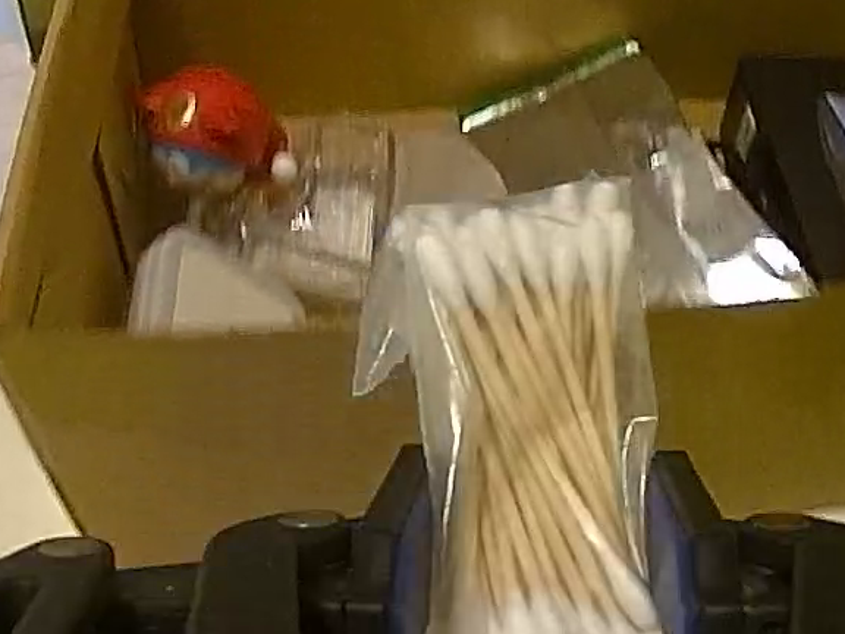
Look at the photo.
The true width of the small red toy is 4 cm.
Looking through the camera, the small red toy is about 36 cm away.
